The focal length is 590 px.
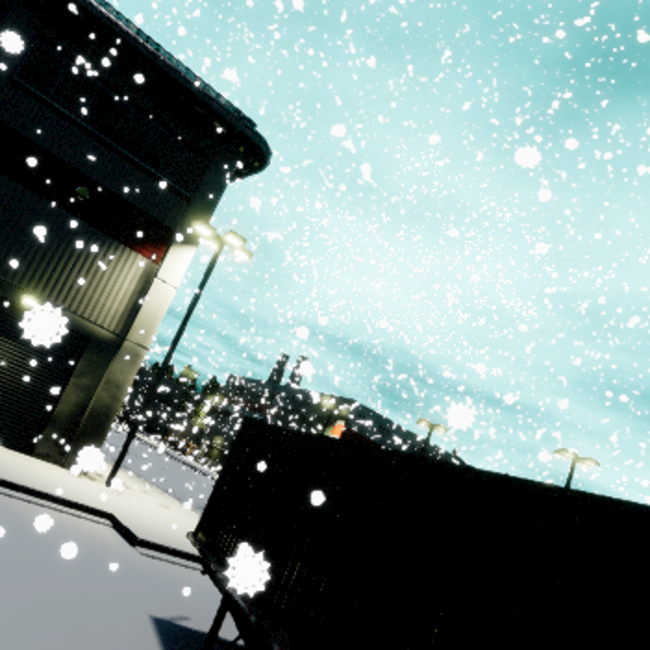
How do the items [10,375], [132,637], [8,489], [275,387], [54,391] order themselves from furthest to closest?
[275,387] → [10,375] → [8,489] → [132,637] → [54,391]

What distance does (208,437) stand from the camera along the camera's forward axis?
67908mm

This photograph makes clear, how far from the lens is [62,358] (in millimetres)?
20061

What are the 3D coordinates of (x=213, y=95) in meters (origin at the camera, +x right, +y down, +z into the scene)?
(-4.42, -8.89, 22.97)

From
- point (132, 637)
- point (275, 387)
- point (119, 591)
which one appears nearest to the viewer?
point (132, 637)

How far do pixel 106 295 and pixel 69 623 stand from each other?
14.3 m

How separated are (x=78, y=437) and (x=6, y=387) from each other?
114 inches

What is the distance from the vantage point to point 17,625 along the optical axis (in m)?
7.18

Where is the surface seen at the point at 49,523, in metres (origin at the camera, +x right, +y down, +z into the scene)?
(-2.63, 1.88, 5.42)

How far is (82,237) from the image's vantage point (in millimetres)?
20069

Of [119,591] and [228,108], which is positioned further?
[228,108]

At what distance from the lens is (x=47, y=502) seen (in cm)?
1432

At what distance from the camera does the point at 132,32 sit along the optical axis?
64.6ft

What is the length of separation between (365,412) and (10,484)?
135ft

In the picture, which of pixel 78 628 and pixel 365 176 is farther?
pixel 365 176

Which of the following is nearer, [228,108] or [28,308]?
[28,308]

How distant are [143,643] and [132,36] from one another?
1860 centimetres

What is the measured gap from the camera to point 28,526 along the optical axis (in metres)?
11.8

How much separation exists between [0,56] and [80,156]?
3656 millimetres

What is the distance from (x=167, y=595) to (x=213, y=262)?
43.6 ft

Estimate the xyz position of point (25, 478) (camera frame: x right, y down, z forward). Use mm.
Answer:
(-7953, 4053, 15065)

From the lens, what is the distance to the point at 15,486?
13999 millimetres

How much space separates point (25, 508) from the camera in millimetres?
13149
